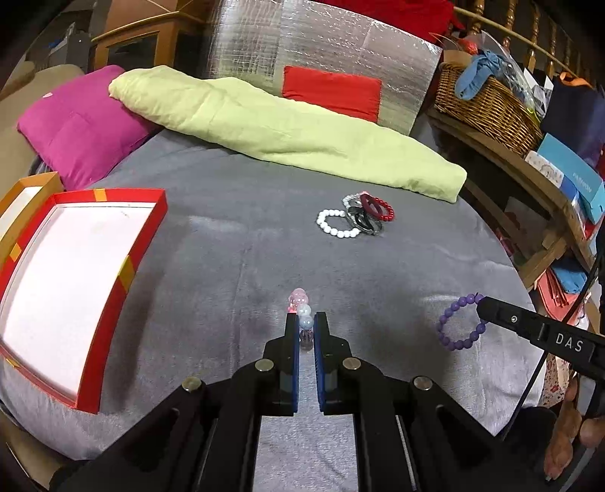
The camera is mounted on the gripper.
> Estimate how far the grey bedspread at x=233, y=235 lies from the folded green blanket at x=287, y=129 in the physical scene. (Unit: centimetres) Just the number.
26.9
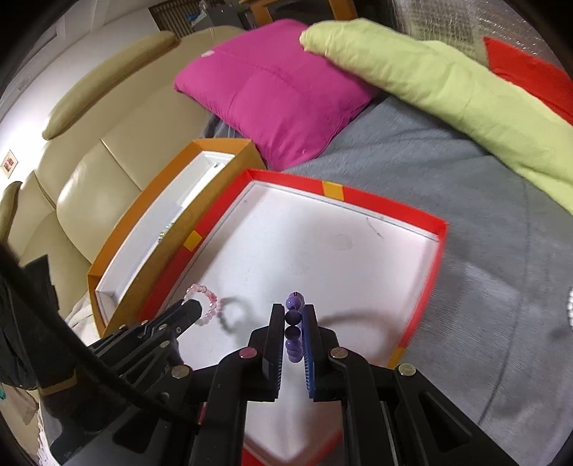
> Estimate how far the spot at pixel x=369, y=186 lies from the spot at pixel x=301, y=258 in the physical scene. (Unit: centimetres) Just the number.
12.4
